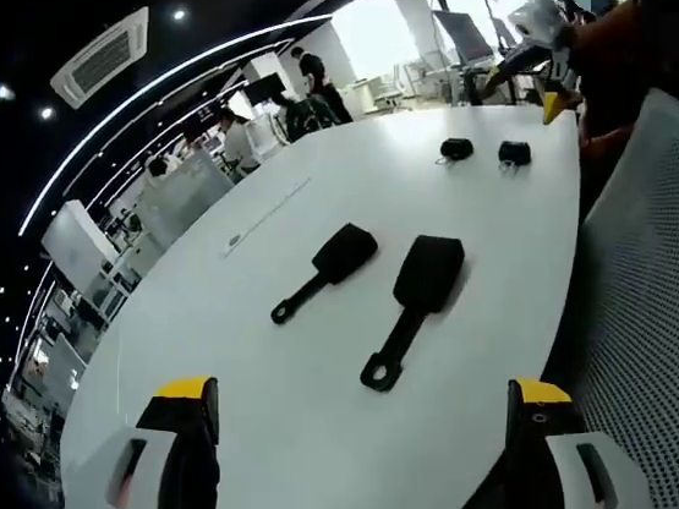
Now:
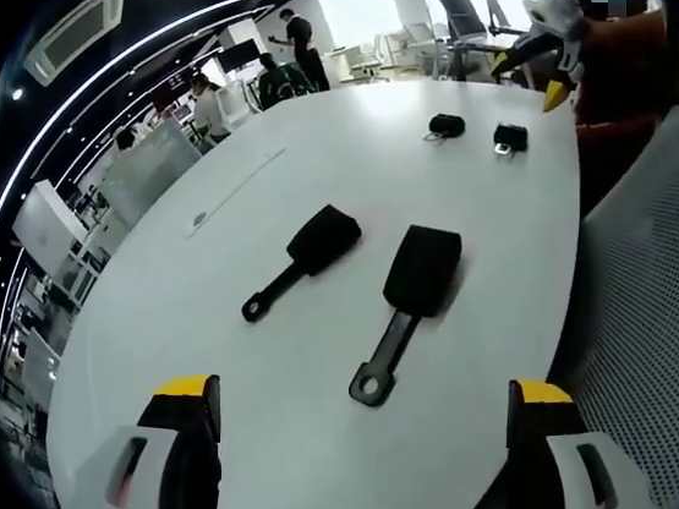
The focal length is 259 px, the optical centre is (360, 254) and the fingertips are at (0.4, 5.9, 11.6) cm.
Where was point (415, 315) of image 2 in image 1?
[422, 311]
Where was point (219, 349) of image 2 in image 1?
[247, 349]
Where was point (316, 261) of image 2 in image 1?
[337, 271]
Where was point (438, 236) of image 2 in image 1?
[442, 243]
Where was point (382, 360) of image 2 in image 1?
[391, 350]
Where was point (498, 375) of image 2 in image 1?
[497, 364]
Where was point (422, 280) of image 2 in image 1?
[428, 281]
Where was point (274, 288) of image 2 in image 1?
[300, 295]
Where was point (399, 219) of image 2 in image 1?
[410, 232]
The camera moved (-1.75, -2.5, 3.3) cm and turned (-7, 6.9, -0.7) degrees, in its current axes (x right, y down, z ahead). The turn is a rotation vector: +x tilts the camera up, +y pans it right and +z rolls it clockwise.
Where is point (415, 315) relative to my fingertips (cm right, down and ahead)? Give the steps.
In image 1: (422, 311)
Lens distortion: small
Corrected for the turn = (422, 311) rotated by (7, -6.9, 0.7) degrees = (388, 278)
Shift in y = 278 - 315 = -37 px
Pixels from centre = 278 - 254 = 24 px
Depth = (focal length * move down - pixels from centre * move ahead) / shift = (259 * (-2.5) - 24 * 3.3) / (-37) = (-647.5 - 79.2) / (-37) = -726.7 / (-37) = 19.6 cm
Right of the camera ≈ 4.3 cm
Down from the camera ≈ 4.7 cm
From the fingertips = (right, down, depth) - fingertips = (4.3, 4.7, 19.6) - (0.4, 5.9, 11.6) = (3.9, -1.2, 8.0) cm
Between the fingers? no
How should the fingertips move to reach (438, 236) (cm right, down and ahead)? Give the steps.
In image 1: (442, 243)
Lens distortion: small
Corrected for the turn = (442, 243) rotated by (7, -6.9, 0.7) degrees = (410, 213)
Shift in x = 410 - 438 = -28 px
Pixels from centre = 410 - 360 = 50 px
Depth = (focal length * move right - pixels from centre * move ahead) / shift = (259 * (-1.75) - 50 * 3.3) / (-28) = (-453.25 - 165) / (-28) = -618.25 / (-28) = 22.1 cm
Right of the camera ≈ 6.8 cm
Down from the camera ≈ -1.6 cm
From the fingertips = (right, down, depth) - fingertips = (6.8, -1.6, 22.1) - (0.4, 5.9, 11.6) = (6.4, -7.5, 10.5) cm
Between the fingers? no
